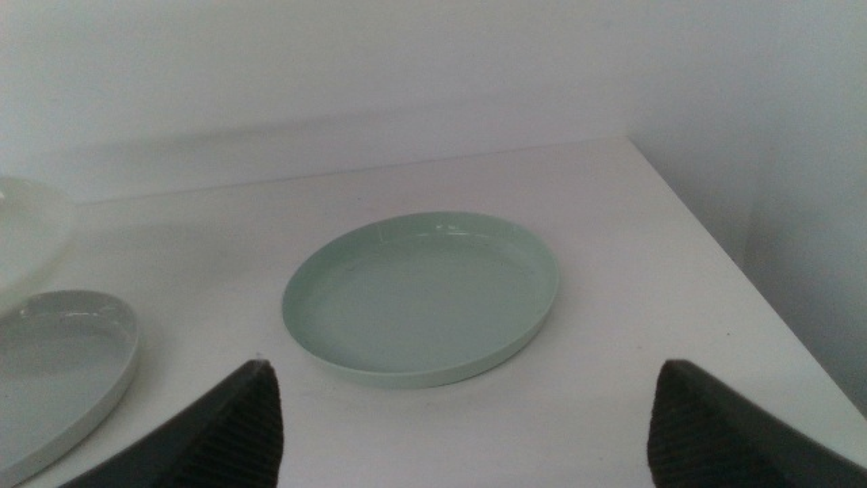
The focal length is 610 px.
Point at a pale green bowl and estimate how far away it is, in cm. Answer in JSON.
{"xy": [423, 297], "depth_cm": 42.7}
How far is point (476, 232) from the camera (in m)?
0.484
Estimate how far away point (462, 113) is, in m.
0.618
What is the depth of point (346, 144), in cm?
63.1
